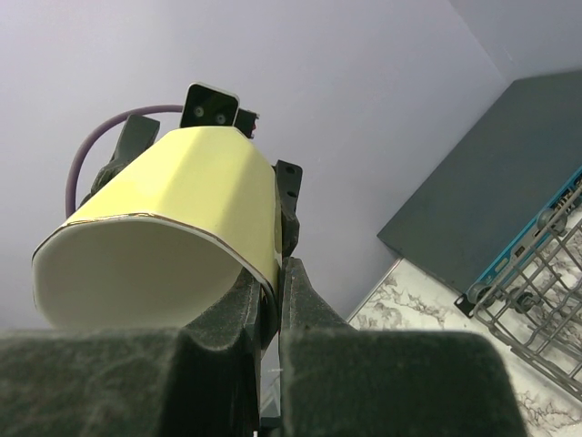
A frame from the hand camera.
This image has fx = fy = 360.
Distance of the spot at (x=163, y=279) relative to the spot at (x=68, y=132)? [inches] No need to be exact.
23 in

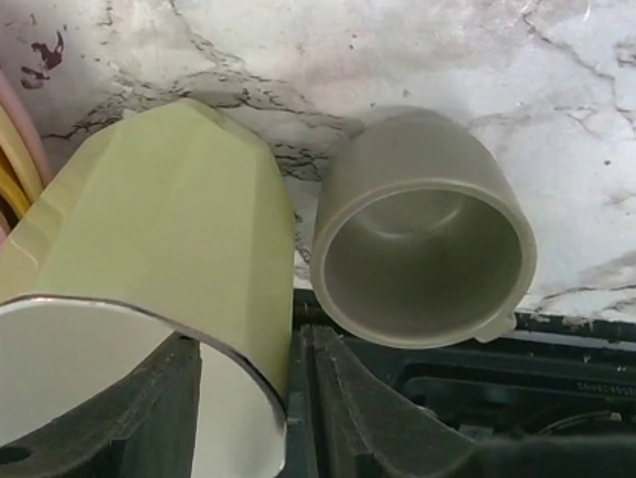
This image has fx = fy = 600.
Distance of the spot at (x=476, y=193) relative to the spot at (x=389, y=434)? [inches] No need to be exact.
4 in

